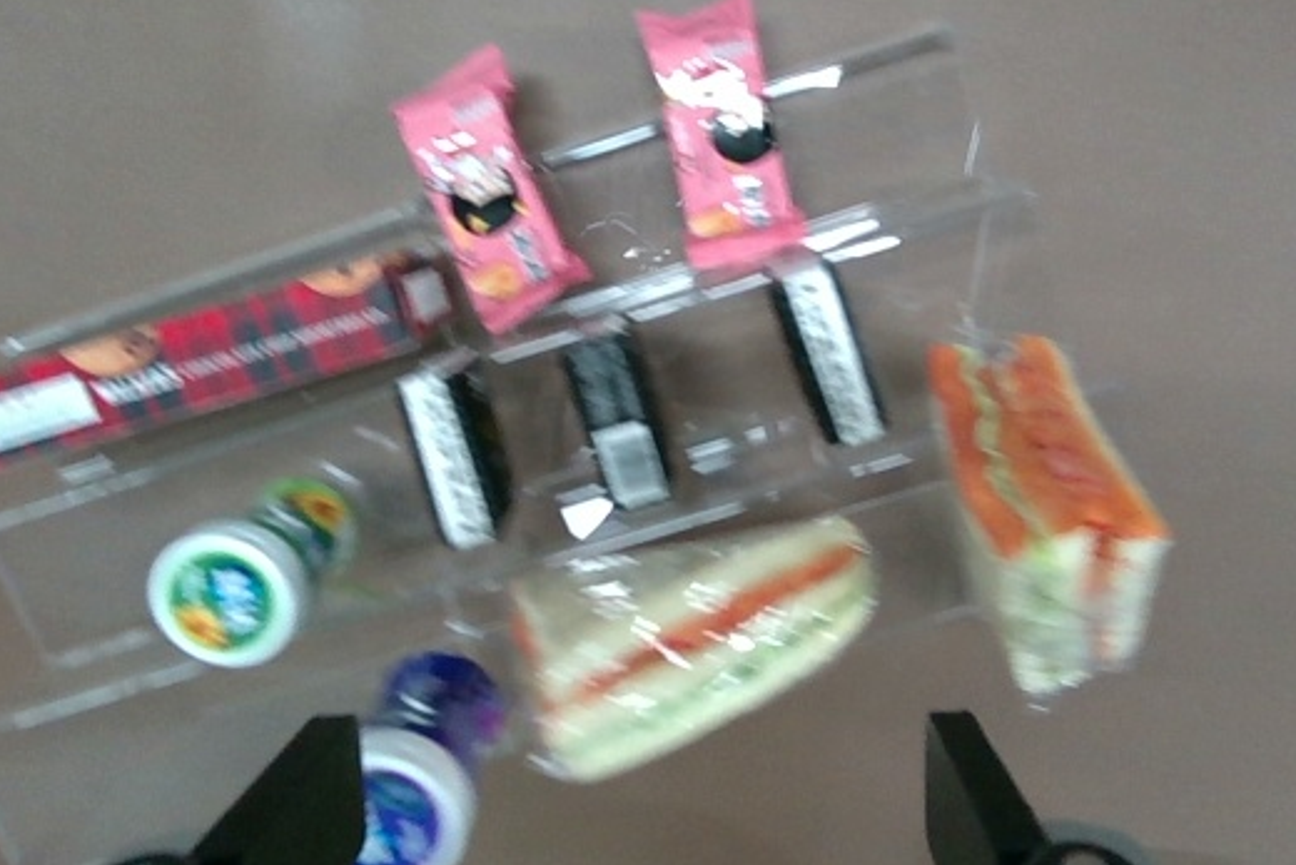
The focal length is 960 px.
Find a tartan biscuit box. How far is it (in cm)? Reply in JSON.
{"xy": [357, 315], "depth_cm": 41.3}
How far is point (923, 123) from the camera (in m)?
0.51
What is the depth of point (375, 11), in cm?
49.7
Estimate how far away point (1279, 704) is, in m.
0.57
